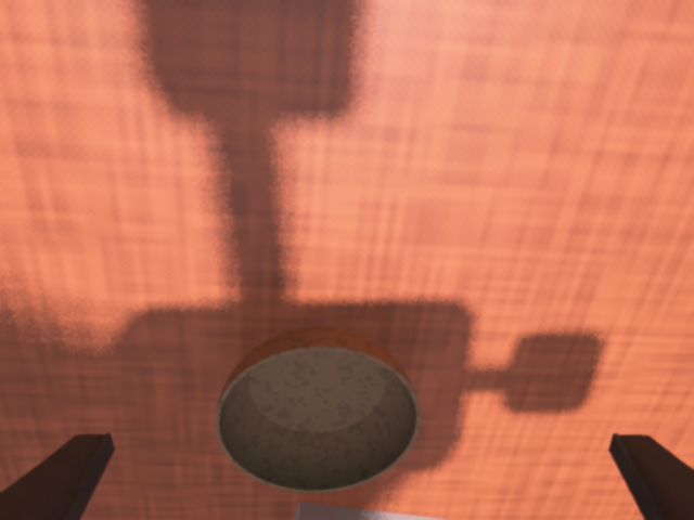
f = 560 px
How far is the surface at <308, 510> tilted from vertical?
about 0°

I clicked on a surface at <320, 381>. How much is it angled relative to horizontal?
about 0°

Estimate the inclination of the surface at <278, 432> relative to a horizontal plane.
about 50°

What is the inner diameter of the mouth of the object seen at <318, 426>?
about 5.2 cm

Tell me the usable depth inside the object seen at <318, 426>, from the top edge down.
about 1.6 cm

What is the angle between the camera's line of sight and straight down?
about 31°

